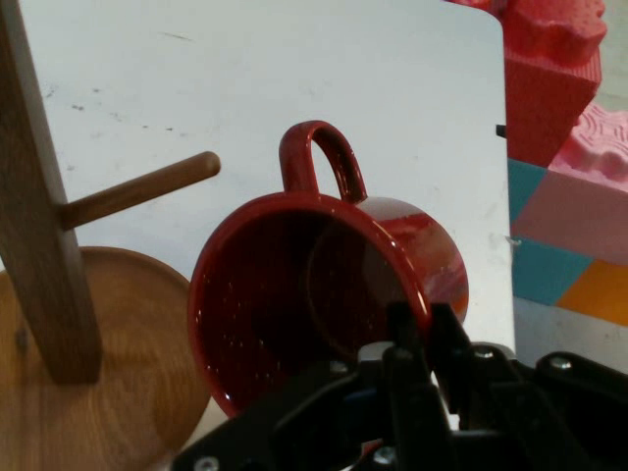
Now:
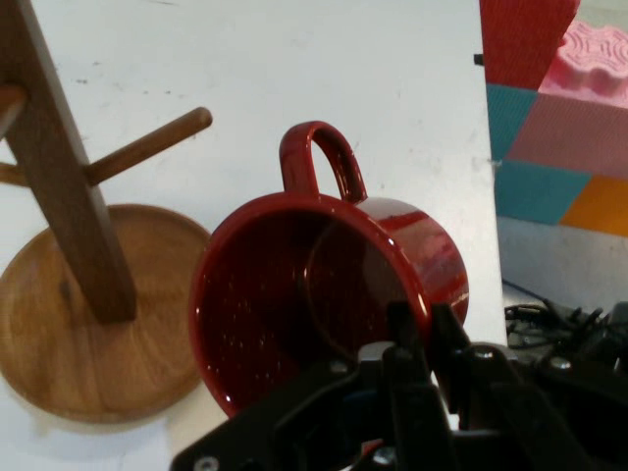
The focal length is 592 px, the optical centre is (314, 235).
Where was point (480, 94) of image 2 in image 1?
[501, 167]
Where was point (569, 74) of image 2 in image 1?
[581, 154]
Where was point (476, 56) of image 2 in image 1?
[498, 127]
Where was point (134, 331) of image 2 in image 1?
[94, 397]
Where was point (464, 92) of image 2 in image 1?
[484, 163]
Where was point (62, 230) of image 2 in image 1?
[23, 278]
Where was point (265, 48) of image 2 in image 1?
[278, 94]
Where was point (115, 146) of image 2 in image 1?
[103, 180]
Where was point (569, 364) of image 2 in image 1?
on the gripper
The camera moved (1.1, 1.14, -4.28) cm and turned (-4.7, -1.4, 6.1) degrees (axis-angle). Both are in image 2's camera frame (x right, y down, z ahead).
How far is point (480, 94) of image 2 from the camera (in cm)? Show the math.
Same point in image 1: (501, 167)
Lens distortion: small
Corrected for the turn = (501, 167) rotated by (4.7, 1.4, -6.1) degrees = (509, 96)
Disparity in x = 509 − 480 = 29 px
Pixels from centre = 509 − 314 = 195 px
Depth = (focal length × move right − pixels from centre × move ahead) / disparity = (592 × 1.1 − 195 × (-4.28)) / 29 = (651.2 − (-834.6)) / 29 = 1485.8 / 29 = 51.2 cm
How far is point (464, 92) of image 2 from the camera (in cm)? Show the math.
Same point in image 1: (484, 163)
Lens distortion: small
Corrected for the turn = (484, 163) rotated by (4.7, 1.4, -6.1) degrees = (491, 94)
Disparity in x = 491 − 464 = 27 px
Pixels from centre = 491 − 314 = 177 px
Depth = (focal length × move right − pixels from centre × move ahead) / disparity = (592 × 1.1 − 177 × (-4.28)) / 27 = (651.2 − (-757.56)) / 27 = 1408.76 / 27 = 52.2 cm
